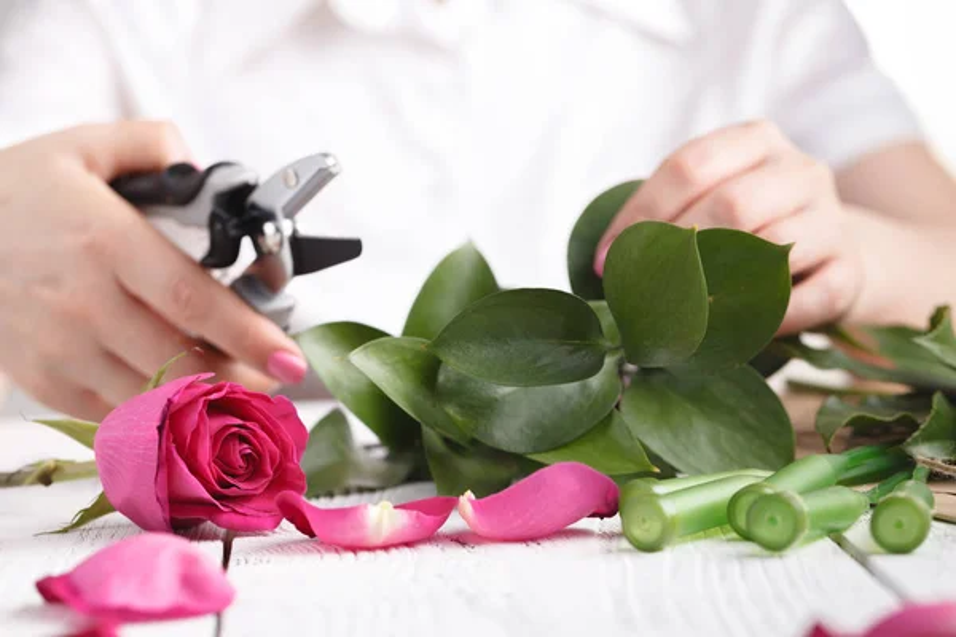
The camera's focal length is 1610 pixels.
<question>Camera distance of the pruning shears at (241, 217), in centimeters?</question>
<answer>63.3</answer>
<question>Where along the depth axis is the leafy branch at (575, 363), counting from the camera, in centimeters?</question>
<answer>51.7</answer>
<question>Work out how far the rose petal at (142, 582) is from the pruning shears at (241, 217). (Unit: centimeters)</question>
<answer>24.0</answer>
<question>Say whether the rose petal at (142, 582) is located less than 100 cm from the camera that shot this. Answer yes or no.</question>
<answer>Yes.</answer>
